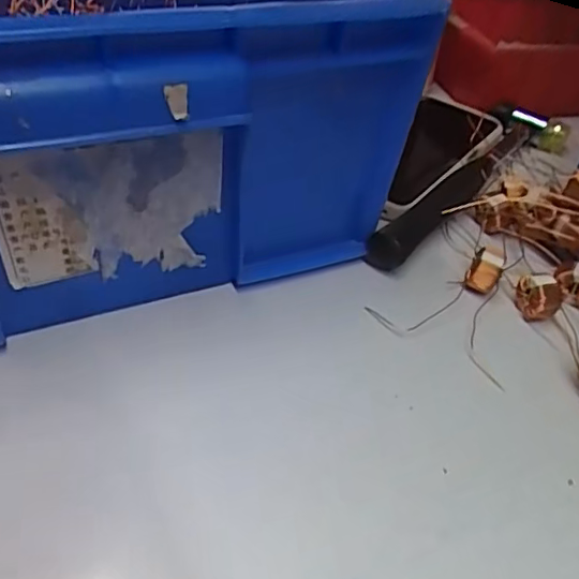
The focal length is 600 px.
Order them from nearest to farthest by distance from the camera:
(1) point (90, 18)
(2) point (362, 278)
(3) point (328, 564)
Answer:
(1) point (90, 18) < (3) point (328, 564) < (2) point (362, 278)

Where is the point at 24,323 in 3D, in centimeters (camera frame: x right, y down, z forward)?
(-12.5, 1.6, 28.4)

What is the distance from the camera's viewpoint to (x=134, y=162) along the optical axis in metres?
0.25

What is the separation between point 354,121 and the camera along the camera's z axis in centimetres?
28.3

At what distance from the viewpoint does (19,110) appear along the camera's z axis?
0.660 feet

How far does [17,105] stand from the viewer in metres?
0.20

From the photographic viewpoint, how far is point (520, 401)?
0.950 feet

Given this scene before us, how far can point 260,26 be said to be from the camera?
0.23m

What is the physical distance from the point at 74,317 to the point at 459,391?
7.51 inches

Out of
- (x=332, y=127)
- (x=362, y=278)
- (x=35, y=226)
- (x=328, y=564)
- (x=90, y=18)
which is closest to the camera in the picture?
(x=90, y=18)

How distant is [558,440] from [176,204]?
0.672 ft

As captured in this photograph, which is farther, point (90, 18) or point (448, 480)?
point (448, 480)

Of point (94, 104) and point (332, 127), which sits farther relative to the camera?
point (332, 127)

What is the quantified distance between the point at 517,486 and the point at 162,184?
20.0 cm

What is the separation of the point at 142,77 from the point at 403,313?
0.18 metres

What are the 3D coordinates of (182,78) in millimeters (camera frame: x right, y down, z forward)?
(-38, -76, 218)

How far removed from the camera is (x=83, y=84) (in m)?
0.20

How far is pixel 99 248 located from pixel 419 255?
19.0cm

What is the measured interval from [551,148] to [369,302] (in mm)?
242

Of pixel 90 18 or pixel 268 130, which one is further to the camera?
pixel 268 130

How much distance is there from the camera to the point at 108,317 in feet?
1.01

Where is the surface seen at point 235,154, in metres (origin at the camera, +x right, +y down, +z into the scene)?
(-0.023, -0.057, 0.258)

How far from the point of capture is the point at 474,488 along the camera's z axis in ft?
0.83
